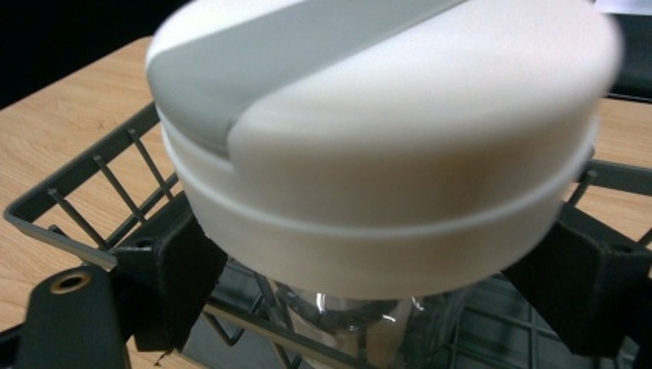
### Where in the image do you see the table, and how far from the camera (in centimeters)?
[69, 116], 35.4 cm

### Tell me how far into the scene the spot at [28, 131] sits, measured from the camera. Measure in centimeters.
about 33.9 cm

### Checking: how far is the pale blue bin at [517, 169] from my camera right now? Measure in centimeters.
There isn't a pale blue bin in this view.

